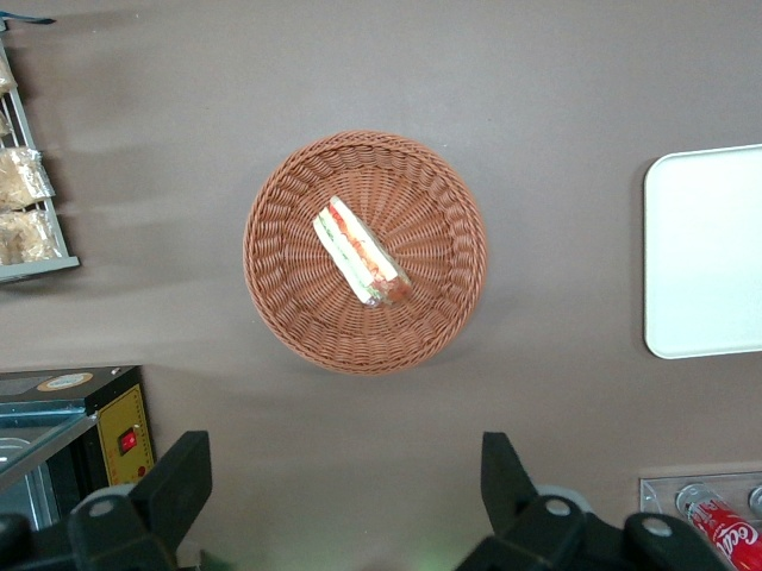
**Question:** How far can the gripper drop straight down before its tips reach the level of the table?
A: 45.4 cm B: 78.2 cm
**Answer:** A: 45.4 cm

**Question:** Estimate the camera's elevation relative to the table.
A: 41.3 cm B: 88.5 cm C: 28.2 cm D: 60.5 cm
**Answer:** D: 60.5 cm

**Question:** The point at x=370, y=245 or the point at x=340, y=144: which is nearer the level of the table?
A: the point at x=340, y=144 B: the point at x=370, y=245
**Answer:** A: the point at x=340, y=144

